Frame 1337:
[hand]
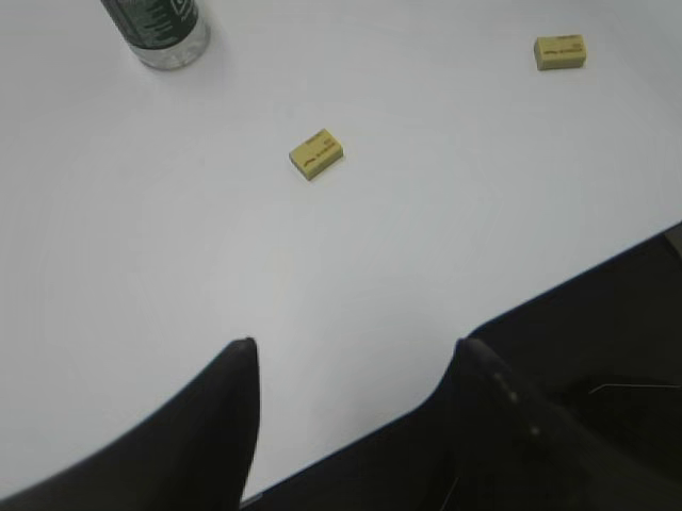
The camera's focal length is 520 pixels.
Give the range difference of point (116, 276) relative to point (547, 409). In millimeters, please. 254 mm.
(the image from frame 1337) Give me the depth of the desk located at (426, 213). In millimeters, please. 346 mm.
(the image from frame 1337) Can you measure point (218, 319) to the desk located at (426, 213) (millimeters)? 150 mm.
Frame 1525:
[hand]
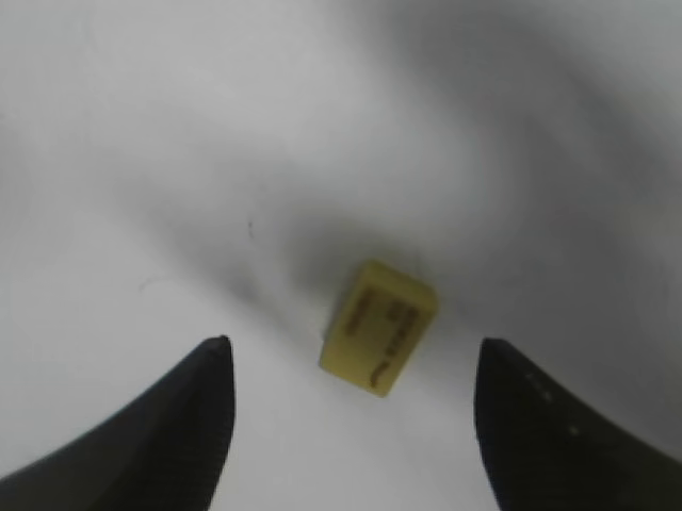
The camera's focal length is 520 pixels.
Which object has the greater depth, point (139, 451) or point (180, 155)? Point (180, 155).
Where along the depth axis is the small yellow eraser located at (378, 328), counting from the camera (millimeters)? 143 mm.
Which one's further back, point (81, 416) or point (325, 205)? Point (81, 416).
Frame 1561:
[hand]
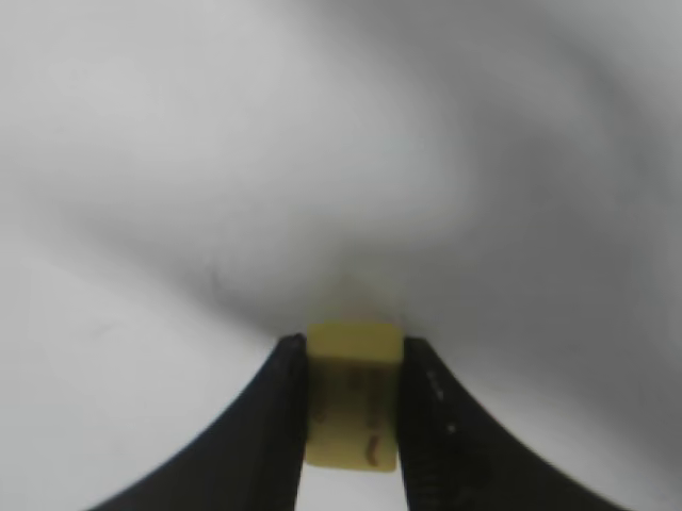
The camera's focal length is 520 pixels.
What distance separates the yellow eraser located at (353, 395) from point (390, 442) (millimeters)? 14 mm.
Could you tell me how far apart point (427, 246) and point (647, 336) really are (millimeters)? 60 mm.
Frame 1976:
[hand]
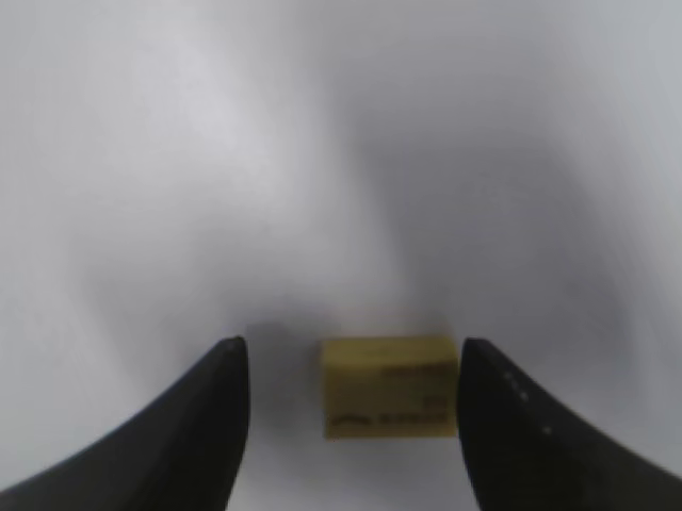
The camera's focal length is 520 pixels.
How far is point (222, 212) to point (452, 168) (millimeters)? 54 mm.
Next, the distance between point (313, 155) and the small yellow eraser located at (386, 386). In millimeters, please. 57 mm.
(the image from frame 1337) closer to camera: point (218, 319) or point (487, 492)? Point (487, 492).
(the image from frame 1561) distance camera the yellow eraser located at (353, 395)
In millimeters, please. 113 mm.
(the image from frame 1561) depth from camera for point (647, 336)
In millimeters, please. 130 mm.
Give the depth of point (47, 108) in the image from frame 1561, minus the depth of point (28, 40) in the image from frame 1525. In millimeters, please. -23 mm.
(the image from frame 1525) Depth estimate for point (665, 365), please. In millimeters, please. 149 mm.
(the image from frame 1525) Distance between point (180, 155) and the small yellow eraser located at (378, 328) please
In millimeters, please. 71 mm.
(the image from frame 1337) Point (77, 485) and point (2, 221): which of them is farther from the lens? Point (2, 221).
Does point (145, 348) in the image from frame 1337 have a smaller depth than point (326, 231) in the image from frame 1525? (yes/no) No.
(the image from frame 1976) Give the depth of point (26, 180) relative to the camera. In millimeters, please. 121 mm.
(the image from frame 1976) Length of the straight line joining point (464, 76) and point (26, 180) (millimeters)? 101 mm.
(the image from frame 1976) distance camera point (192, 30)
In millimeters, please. 112 mm.
